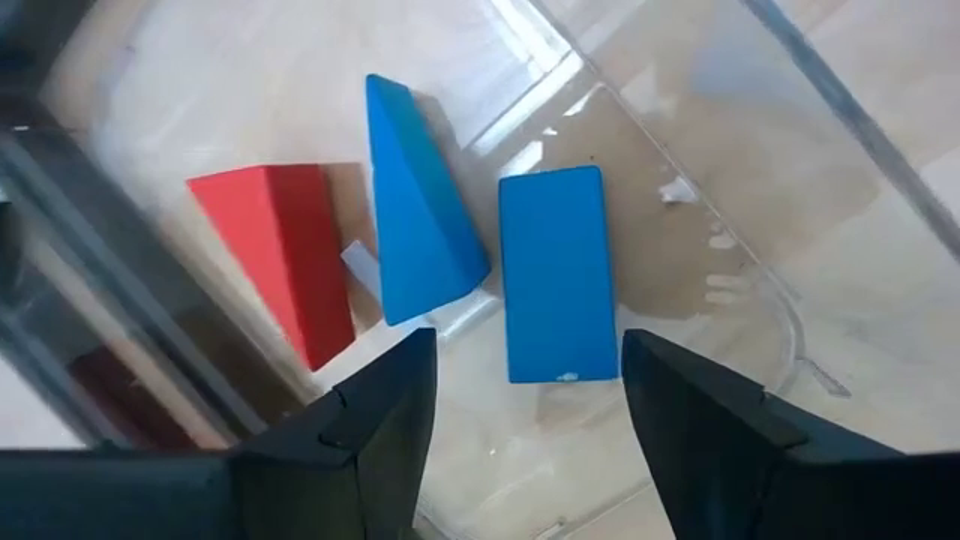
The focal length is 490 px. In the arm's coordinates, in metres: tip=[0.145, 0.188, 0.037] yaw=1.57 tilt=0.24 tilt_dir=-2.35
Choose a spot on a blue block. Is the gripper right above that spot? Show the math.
Blue block: at (558, 278)
Going straight down, the gripper lands at: (536, 330)
Error right in the image ≈ 0.006 m
Error up in the image ≈ 0.014 m
Image right, in the arm's axes = (cos(yaw), sin(yaw)) = (cos(1.57), sin(1.57)) = (0.001, 1.000)
Image up, in the arm's axes = (-sin(yaw), cos(yaw)) = (-1.000, 0.001)
Move = error right * image right + error up * image up = 0.006 * (0.001, 1.000) + 0.014 * (-1.000, 0.001) = (-0.014, 0.006) m
Target = tip + move = (0.145, 0.188) + (-0.014, 0.006) = (0.131, 0.194) m
Distance to move = sqrt((-0.014)^2 + 0.006^2) = 0.015 m
Lined up (within 0.02 m)? 0.015 < 0.02, so yes
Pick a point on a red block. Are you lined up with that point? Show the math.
Red block: at (267, 207)
Going straight down, the gripper lands at: (536, 330)
Error right in the image ≈ -0.073 m
Error up in the image ≈ 0.034 m
Image right, in the arm's axes = (cos(yaw), sin(yaw)) = (cos(1.57), sin(1.57)) = (0.001, 1.000)
Image up, in the arm's axes = (-sin(yaw), cos(yaw)) = (-1.000, 0.001)
Move = error right * image right + error up * image up = -0.073 * (0.001, 1.000) + 0.034 * (-1.000, 0.001) = (-0.034, -0.073) m
Target = tip + move = (0.145, 0.188) + (-0.034, -0.073) = (0.111, 0.115) m
Distance to move = sqrt((-0.034)^2 + (-0.073)^2) = 0.081 m
Lined up (within 0.02 m)? 0.081 >= 0.02, so no
